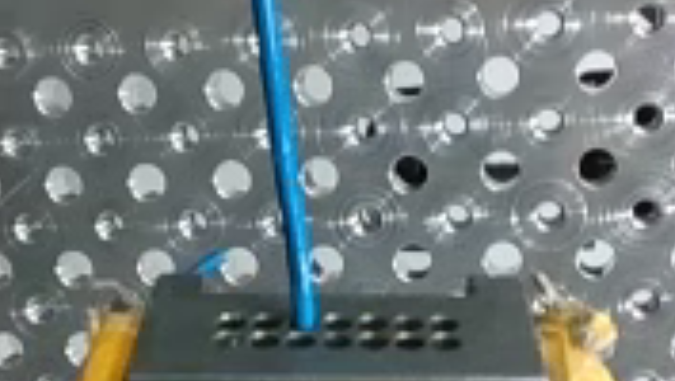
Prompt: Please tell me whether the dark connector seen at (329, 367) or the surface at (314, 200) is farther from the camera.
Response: the surface at (314, 200)

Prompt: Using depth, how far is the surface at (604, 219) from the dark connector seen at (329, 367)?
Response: approx. 14.7 centimetres

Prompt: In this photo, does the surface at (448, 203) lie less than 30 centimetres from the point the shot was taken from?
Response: yes

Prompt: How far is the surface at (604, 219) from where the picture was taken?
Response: approx. 25.1 centimetres

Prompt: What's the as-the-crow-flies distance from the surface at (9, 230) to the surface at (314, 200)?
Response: approx. 7.5 centimetres

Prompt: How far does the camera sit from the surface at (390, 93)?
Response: approx. 25.4 centimetres

